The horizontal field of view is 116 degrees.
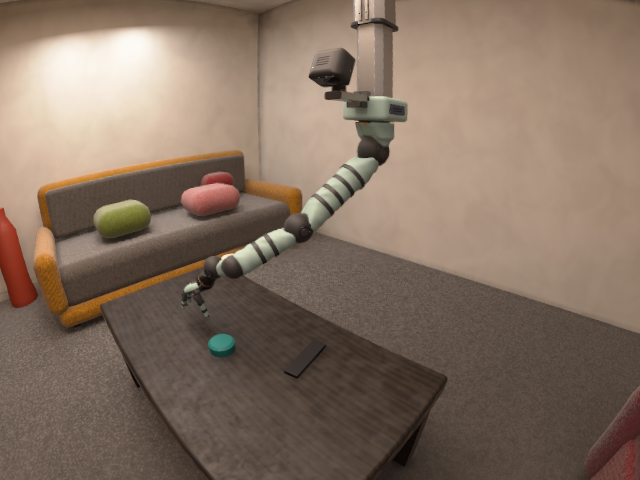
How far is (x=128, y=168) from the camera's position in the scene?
2.48m

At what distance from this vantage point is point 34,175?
197.1cm

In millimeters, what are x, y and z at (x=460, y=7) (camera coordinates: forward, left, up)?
(1845, -1107, 1832)

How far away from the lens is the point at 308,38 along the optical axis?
9.538 ft

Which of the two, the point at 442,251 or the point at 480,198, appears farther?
the point at 442,251

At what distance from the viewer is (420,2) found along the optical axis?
2037 mm

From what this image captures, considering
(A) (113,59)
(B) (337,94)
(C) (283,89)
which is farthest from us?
(C) (283,89)

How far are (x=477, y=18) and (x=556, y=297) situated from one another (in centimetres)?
226.0

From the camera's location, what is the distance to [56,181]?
2017 mm

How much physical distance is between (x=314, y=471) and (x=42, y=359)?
194.0 centimetres

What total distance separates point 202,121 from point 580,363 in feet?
13.15

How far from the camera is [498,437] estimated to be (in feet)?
3.49

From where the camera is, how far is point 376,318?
2023 millimetres

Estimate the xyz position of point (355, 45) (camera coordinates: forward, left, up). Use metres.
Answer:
(2.586, -0.335, 1.838)

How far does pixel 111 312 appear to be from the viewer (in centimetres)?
114.4

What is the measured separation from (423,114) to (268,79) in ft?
6.73

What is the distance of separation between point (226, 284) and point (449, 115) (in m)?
2.06

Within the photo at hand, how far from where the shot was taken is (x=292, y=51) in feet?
10.18

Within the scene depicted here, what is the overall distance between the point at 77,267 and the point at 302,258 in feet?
6.31

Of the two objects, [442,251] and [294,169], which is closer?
[442,251]

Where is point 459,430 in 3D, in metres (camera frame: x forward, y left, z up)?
(1.144, -0.626, -0.855)

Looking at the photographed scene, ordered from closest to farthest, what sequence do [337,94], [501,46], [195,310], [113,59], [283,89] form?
[337,94]
[195,310]
[501,46]
[113,59]
[283,89]

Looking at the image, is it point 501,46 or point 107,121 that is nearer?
point 501,46
